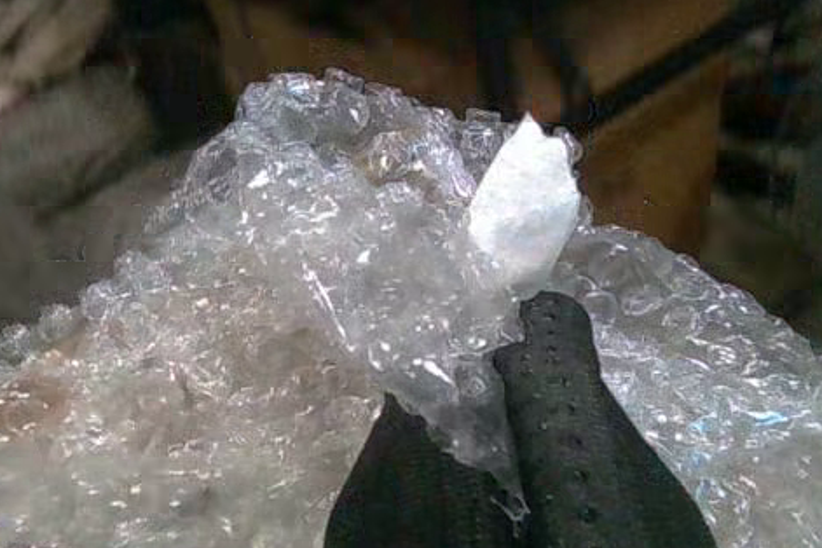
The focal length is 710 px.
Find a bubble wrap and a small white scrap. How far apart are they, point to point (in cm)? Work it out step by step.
Bubble wrap: at (154, 442), depth ≈ 10.6 cm
Small white scrap: at (522, 212), depth ≈ 8.3 cm
Gap in the image plane ≈ 6.1 cm
Depth gap = 10.6 − 8.3 = 2.3 cm
Straight-line distance = √(gap in the image plane² + depth gap²) = √(6.1² + 2.3²) = 6.5 cm
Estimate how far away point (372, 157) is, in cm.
9.7
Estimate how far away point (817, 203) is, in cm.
90.2
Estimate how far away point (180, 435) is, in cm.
10.5
